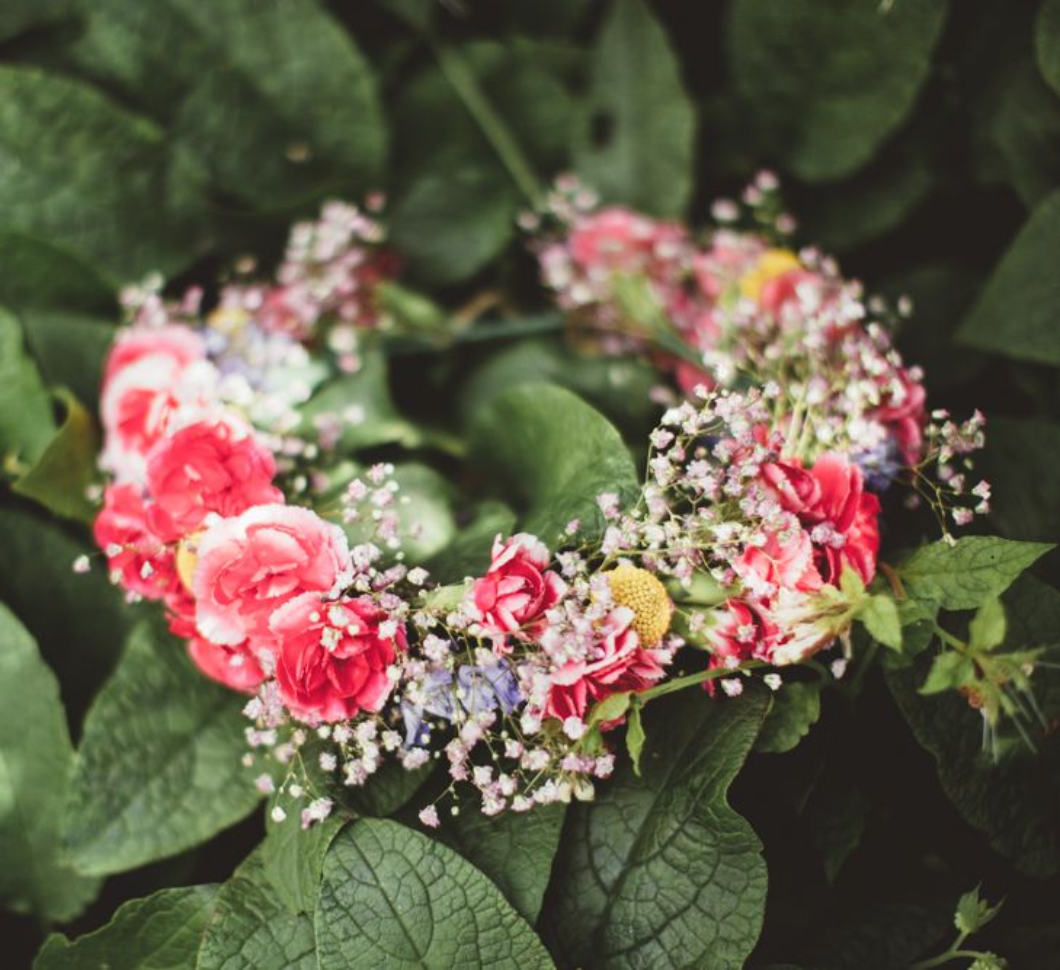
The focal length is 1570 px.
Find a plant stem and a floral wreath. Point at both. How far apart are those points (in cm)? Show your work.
Plant stem: pixel (489, 121), depth ≈ 56.8 cm
Floral wreath: pixel (564, 595), depth ≈ 38.5 cm
Gap in the image plane ≈ 16.0 cm
Depth gap = 56.8 - 38.5 = 18.3 cm
Total distance = √(gap in the image plane² + depth gap²) = √(16.0² + 18.3²) = 24.3 cm
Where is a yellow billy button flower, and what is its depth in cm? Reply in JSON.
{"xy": [641, 601], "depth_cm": 38.8}
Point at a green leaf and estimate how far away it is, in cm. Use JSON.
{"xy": [156, 761], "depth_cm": 43.6}
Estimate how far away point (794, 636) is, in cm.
37.9
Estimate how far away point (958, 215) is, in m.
0.57
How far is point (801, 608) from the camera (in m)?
0.37
